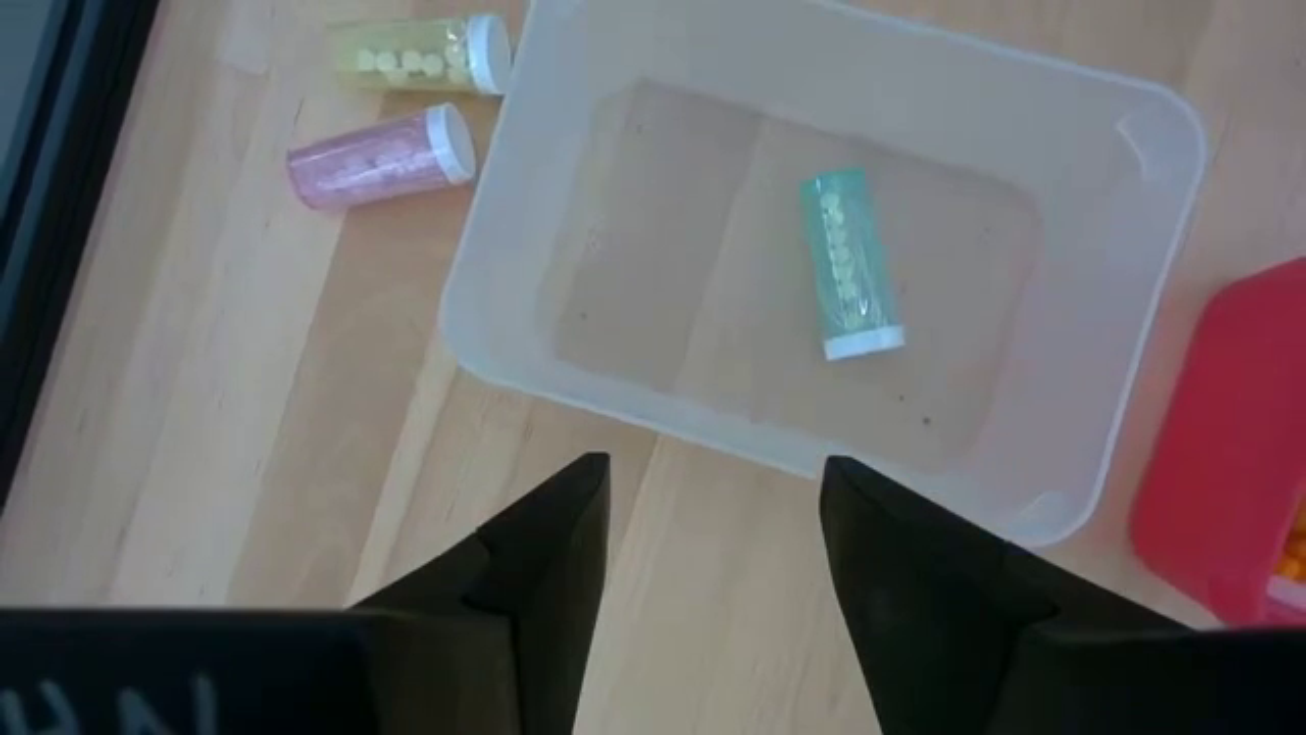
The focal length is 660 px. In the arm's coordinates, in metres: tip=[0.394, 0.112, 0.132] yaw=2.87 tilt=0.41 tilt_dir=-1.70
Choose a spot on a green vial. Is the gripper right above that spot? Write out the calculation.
Green vial: pixel (854, 284)
Where the gripper would land: (712, 448)
Offset right in the picture ~ 0.048 m
Offset up in the picture ~ 0.056 m
Picture right, in the arm's axes = (cos(yaw), sin(yaw)) = (cos(2.87), sin(2.87)) = (-0.963, 0.268)
Picture up, in the arm's axes = (-sin(yaw), cos(yaw)) = (-0.268, -0.963)
Move = offset right * picture right + offset up * picture up = 0.048 * (-0.963, 0.268) + 0.056 * (-0.268, -0.963) = (-0.061, -0.041) m
Goal = tip + move = (0.394, 0.112) + (-0.061, -0.041) = (0.333, 0.071) m
Length of the move = sqrt((-0.061)**2 + (-0.041)**2) = 0.073 m
Lined up (within 0.02 m)? 0.073 >= 0.02, so no
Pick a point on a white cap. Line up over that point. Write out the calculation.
White cap: pixel (445, 125)
Where the gripper would land: (712, 448)
Offset right in the picture ~ -0.092 m
Offset up in the picture ~ 0.114 m
Picture right, in the arm's axes = (cos(yaw), sin(yaw)) = (cos(2.87), sin(2.87)) = (-0.963, 0.268)
Picture up, in the arm's axes = (-sin(yaw), cos(yaw)) = (-0.268, -0.963)
Move = offset right * picture right + offset up * picture up = -0.092 * (-0.963, 0.268) + 0.114 * (-0.268, -0.963) = (0.058, -0.134) m
Goal = tip + move = (0.394, 0.112) + (0.058, -0.134) = (0.452, -0.022) m
Length of the move = sqrt(0.058**2 + (-0.134)**2) = 0.146 m
Already lined up (within 0.02 m)? 0.146 >= 0.02, so no
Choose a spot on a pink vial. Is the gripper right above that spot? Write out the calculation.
Pink vial: pixel (405, 156)
Where the gripper would land: (712, 448)
Offset right in the picture ~ -0.108 m
Offset up in the picture ~ 0.106 m
Picture right, in the arm's axes = (cos(yaw), sin(yaw)) = (cos(2.87), sin(2.87)) = (-0.963, 0.268)
Picture up, in the arm's axes = (-sin(yaw), cos(yaw)) = (-0.268, -0.963)
Move = offset right * picture right + offset up * picture up = -0.108 * (-0.963, 0.268) + 0.106 * (-0.268, -0.963) = (0.076, -0.131) m
Goal = tip + move = (0.394, 0.112) + (0.076, -0.131) = (0.470, -0.019) m
Length of the move = sqrt(0.076**2 + (-0.131)**2) = 0.151 m
Lined up (within 0.02 m)? 0.151 >= 0.02, so no
